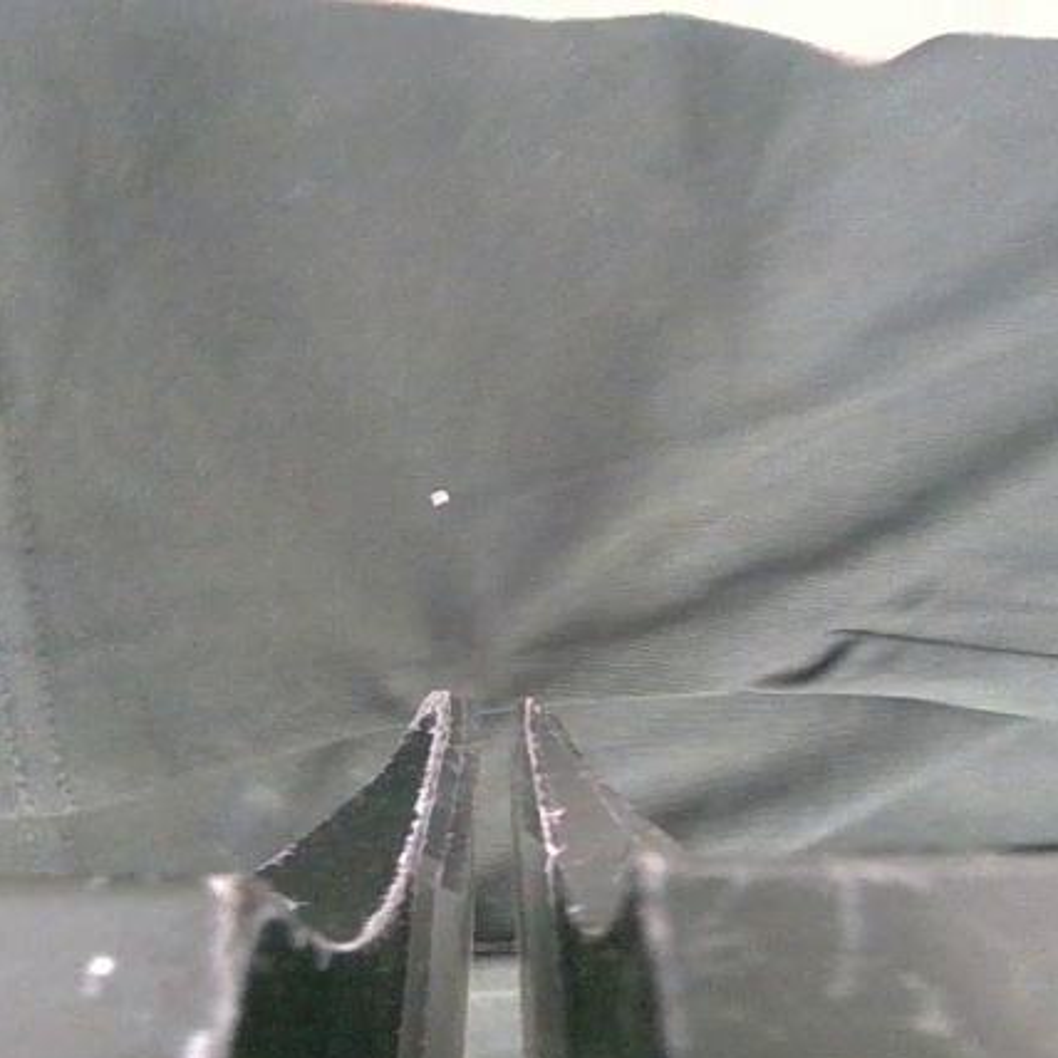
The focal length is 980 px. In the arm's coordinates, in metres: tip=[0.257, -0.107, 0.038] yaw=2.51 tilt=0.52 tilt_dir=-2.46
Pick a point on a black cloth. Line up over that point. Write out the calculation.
Black cloth: at (776, 407)
Spot straight below the gripper: (473, 659)
Offset right in the image ≈ 0.051 m
Offset up in the image ≈ 0.042 m
Image right, in the arm's axes = (cos(yaw), sin(yaw)) = (cos(2.51), sin(2.51)) = (-0.807, 0.590)
Image up, in the arm's axes = (-sin(yaw), cos(yaw)) = (-0.590, -0.807)
Move = offset right * image right + offset up * image up = 0.051 * (-0.807, 0.590) + 0.042 * (-0.590, -0.807) = (-0.066, -0.004) m
New position = tip + move = (0.257, -0.107) + (-0.066, -0.004) = (0.191, -0.111) m
Distance to move = sqrt((-0.066)^2 + (-0.004)^2) = 0.066 m
Lined up to begin with (within 0.02 m)? 0.066 >= 0.02, so no
